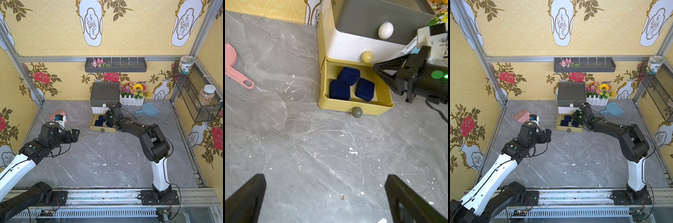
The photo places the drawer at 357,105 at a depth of 13.5 inches.
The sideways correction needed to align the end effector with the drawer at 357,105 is 3.6 inches right.
